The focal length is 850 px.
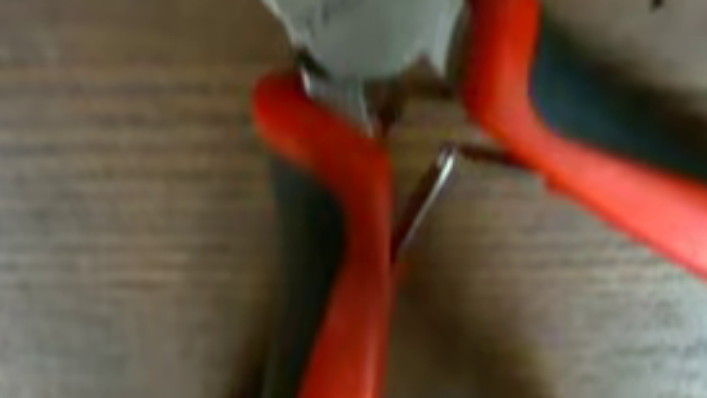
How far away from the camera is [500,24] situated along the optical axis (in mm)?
66

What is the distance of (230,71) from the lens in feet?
0.250

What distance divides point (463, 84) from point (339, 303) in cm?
2.4

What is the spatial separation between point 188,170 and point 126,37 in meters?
0.014

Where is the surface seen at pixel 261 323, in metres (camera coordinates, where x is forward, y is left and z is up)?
(0.089, 0.009, -0.013)

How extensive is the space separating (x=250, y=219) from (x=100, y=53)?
2.1 centimetres

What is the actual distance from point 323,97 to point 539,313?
3.4 cm

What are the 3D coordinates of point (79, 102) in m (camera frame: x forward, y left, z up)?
(0.078, 0.025, 0.009)

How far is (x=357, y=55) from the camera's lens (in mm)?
68

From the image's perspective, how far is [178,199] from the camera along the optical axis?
0.082m

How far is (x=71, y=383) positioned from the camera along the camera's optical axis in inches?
3.61

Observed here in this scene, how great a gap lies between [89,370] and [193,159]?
28mm

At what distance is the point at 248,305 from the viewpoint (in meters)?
0.088

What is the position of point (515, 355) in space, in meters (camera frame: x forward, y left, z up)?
(0.091, -0.018, -0.017)

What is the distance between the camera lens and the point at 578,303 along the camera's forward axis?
3.46 inches

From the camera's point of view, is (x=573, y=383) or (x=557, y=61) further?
(x=573, y=383)

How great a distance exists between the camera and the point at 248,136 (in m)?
0.079

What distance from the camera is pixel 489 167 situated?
3.17 inches

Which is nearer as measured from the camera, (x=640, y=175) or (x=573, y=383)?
(x=640, y=175)
